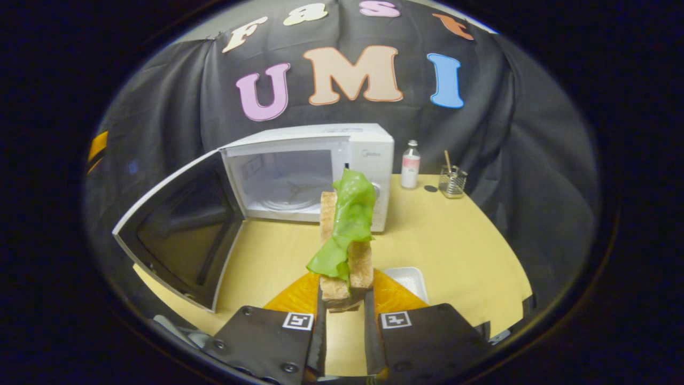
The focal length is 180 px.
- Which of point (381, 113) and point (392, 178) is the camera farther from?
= point (392, 178)
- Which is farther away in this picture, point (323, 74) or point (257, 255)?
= point (323, 74)
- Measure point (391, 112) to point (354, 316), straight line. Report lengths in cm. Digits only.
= 71.4
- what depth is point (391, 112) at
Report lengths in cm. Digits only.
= 56.1
